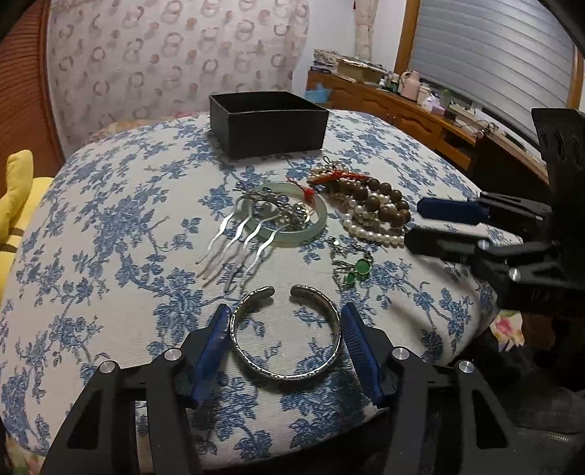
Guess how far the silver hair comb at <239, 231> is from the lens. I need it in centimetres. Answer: That's 18cm.
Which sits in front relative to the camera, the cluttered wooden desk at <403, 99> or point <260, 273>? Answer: Point <260, 273>.
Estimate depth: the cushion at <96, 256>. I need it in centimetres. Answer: Somewhere near 14cm.
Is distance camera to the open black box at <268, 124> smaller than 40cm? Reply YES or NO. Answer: YES.
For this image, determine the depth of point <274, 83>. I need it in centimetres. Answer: It's about 190cm away.
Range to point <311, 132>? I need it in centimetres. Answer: I'd estimate 28cm.
